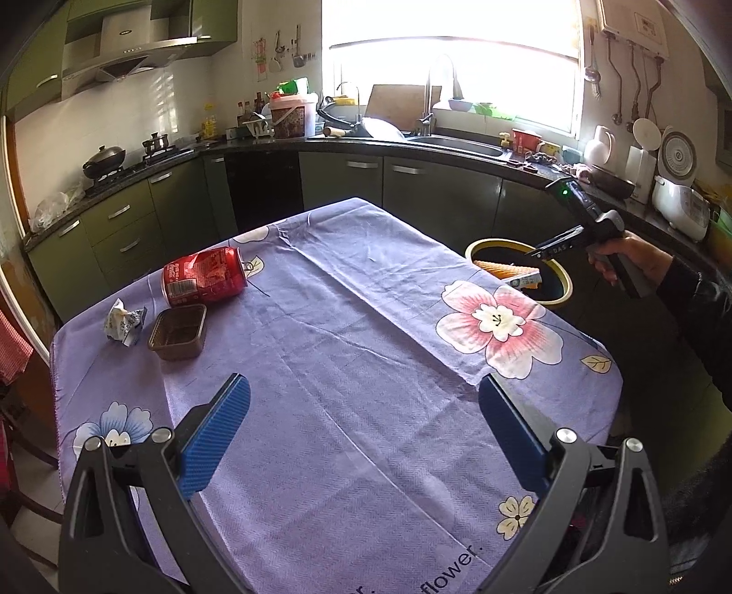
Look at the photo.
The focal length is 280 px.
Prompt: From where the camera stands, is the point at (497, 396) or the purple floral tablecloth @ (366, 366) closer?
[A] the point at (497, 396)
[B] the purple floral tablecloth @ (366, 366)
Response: [A]

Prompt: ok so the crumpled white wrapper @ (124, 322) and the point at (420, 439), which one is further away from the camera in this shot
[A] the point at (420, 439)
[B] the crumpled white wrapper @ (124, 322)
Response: [B]

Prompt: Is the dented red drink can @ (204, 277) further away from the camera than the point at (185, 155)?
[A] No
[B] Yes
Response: [A]

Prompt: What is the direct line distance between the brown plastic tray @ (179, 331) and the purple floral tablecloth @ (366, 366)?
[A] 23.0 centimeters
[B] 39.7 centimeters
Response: [A]

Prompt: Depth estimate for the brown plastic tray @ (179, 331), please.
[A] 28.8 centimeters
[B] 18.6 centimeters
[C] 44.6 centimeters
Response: [A]

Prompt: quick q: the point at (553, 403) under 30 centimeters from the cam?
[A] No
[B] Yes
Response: [B]

